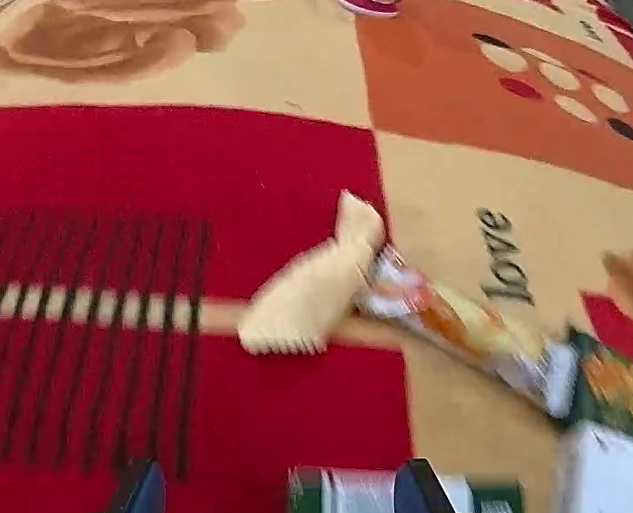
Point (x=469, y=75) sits 35 cm from the camera.
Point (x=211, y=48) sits 30 cm from the camera.
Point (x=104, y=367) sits 16 cm from the camera.
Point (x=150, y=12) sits 33 cm from the camera.
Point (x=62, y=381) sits 16 cm from the camera.
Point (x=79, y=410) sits 15 cm from the camera.
